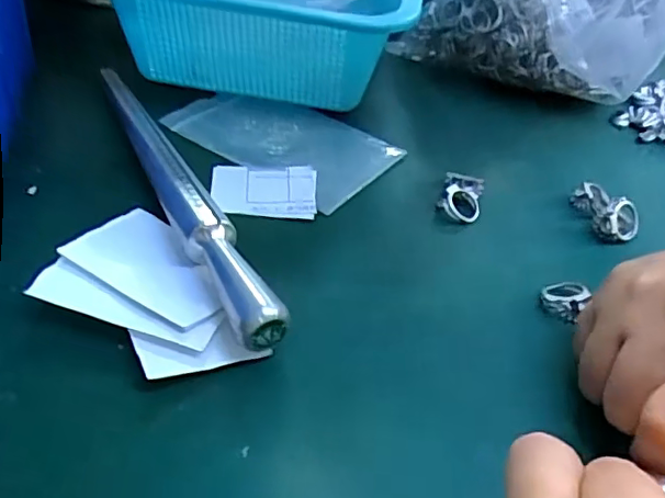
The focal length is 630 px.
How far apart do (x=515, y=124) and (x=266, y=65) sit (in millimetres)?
165

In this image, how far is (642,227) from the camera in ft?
1.096

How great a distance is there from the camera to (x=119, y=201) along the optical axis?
0.312 meters

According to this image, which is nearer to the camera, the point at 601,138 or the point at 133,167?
the point at 133,167

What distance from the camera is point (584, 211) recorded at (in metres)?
0.347

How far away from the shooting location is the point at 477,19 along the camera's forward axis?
16.53 inches

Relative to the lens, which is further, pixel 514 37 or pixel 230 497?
pixel 514 37

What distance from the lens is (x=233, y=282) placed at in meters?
0.255

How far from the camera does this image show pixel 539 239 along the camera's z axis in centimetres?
32.8

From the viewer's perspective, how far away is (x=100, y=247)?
0.279 m

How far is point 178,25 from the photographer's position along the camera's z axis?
1.164ft

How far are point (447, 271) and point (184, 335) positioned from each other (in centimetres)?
13.1

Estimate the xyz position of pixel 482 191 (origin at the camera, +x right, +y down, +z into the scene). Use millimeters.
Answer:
(82, -32, 345)

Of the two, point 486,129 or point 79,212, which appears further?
point 486,129

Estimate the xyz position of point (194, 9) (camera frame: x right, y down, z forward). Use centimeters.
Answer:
(-7.5, -13.0, 34.1)

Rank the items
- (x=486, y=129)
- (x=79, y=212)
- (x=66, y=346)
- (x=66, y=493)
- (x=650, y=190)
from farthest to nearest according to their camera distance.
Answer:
(x=486, y=129) > (x=650, y=190) > (x=79, y=212) > (x=66, y=346) > (x=66, y=493)

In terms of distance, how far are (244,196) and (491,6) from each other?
0.723ft

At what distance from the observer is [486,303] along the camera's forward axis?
29.3cm

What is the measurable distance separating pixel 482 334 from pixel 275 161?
0.147 meters

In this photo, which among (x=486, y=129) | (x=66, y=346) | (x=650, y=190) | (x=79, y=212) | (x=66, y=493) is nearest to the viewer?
(x=66, y=493)

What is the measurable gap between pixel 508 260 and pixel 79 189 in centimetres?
22.0

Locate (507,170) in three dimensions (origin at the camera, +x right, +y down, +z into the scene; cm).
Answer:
(10.3, -4.6, 36.9)

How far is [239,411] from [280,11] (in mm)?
209
